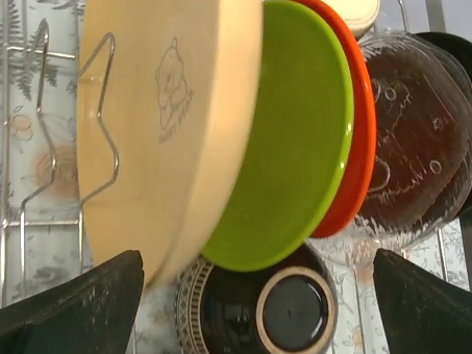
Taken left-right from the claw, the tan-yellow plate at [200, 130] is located 0.6 inches left.
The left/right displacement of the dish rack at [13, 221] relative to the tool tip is 6.1 inches left.
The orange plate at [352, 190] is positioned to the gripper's right.
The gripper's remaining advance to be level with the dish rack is 2.9 inches.
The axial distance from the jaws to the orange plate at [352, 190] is 2.8 inches.
